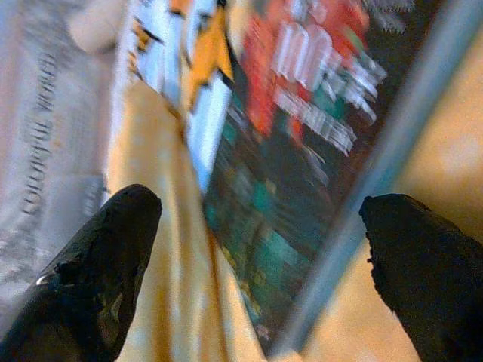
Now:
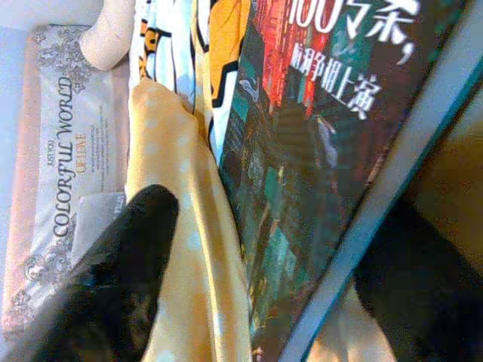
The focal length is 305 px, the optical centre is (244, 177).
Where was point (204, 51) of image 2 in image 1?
[190, 69]
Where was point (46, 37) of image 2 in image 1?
[33, 11]
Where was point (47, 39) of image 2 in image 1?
[33, 14]
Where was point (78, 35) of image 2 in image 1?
[68, 14]
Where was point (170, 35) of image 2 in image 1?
[162, 43]
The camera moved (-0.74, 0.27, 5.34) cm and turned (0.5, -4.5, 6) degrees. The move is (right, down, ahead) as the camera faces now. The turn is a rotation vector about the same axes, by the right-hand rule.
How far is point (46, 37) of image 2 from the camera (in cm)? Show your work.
Match in image 1: (33, 11)
Lens distortion: small
With the camera's turn undone = (33, 11) rotated by (-0.5, 4.5, -6) degrees = (53, 43)
Parallax in x = 53 - 46 = 7 px, too small to triangulate
Estimated depth ≈ 106.2 cm
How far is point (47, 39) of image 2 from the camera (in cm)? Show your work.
Match in image 1: (33, 14)
Lens distortion: small
With the camera's turn undone = (33, 14) rotated by (-0.5, 4.5, -6) degrees = (53, 46)
Parallax in y = 46 - 39 = 7 px, too small to triangulate
Estimated depth ≈ 106.2 cm
